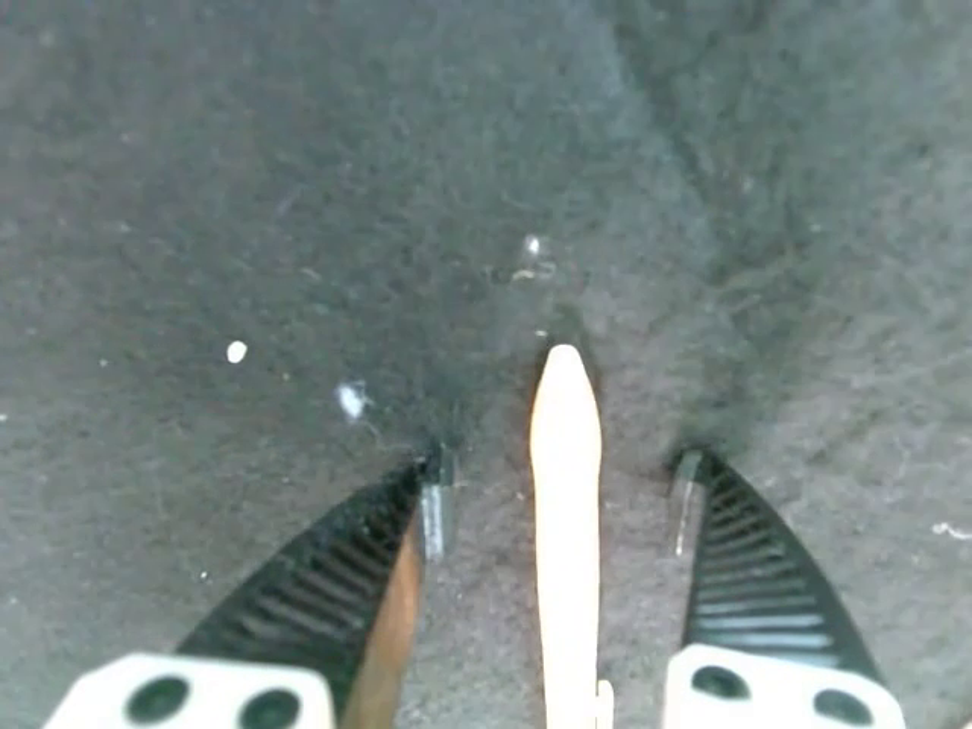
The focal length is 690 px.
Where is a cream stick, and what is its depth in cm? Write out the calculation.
Pixel: (565, 577)
Edge pixels: (534, 537), (598, 536)
Size in pixels = sqrt((598 - 534)^2 + (537 - 536)^2) = 64 px
Actual size: about 1.3 cm
Depth = focal length * actual size / size in pixels = 690 * 1.3 / 64 = 14.0 cm
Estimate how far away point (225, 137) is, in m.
0.108
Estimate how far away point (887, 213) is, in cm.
10.8
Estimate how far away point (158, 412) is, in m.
0.138
